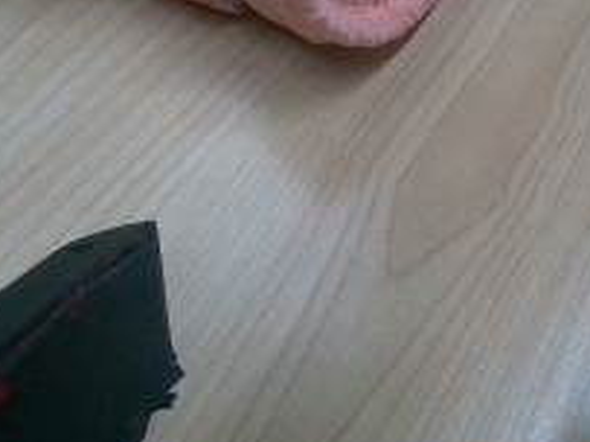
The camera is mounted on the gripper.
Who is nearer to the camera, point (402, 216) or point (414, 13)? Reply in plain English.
The closer one is point (402, 216).

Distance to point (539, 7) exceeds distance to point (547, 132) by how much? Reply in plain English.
3 cm farther.

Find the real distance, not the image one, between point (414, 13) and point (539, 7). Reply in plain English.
Best guess: 4 cm.

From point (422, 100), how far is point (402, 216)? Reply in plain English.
Looks like 4 cm.

